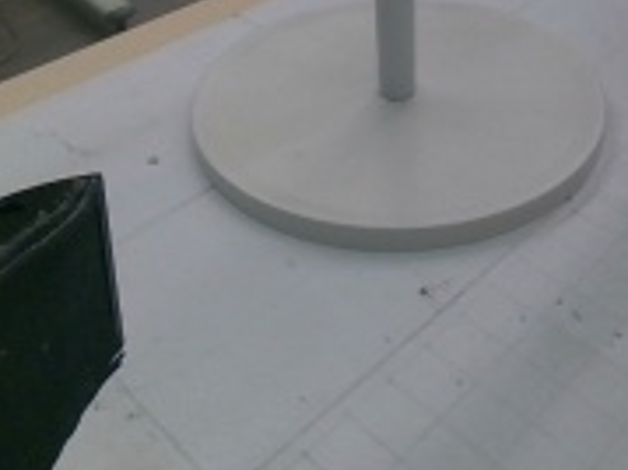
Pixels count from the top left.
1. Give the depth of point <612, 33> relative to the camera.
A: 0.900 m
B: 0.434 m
B
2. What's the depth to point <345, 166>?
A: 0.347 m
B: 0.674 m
A
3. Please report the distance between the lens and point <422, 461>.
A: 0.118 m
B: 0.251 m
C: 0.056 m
B
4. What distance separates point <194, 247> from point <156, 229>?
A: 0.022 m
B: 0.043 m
A
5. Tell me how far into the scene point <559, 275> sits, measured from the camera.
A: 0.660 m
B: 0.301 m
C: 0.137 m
B
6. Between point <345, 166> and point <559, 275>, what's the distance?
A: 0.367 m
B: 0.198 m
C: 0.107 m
C
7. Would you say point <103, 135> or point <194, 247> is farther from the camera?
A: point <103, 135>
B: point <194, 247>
A
